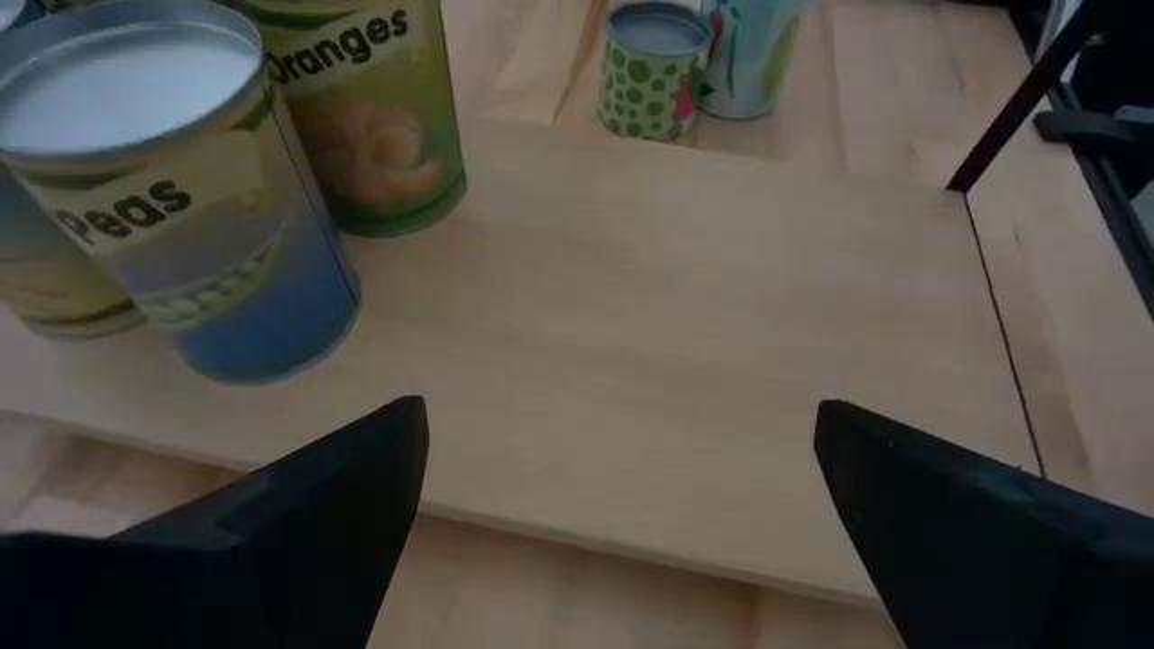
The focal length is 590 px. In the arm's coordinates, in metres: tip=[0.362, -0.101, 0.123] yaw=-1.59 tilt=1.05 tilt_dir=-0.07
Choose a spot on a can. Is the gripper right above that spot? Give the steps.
Can: at (150, 143)
Spot straight below the gripper: (583, 613)
Error right in the image ≈ -0.113 m
Error up in the image ≈ 0.067 m
Image right, in the arm's axes = (cos(yaw), sin(yaw)) = (cos(-1.59), sin(-1.59)) = (-0.019, -1.000)
Image up, in the arm's axes = (-sin(yaw), cos(yaw)) = (1.000, -0.019)
Move = error right · image right + error up · image up = -0.113 · (-0.019, -1.000) + 0.067 · (1.000, -0.019) = (0.069, 0.112) m
Goal = tip + move = (0.362, -0.101) + (0.069, 0.112) = (0.431, 0.011) m
Length of the move = √(0.069² + 0.112²) = 0.132 m
Lined up (within 0.02 m)? 0.132 ≥ 0.02, so no
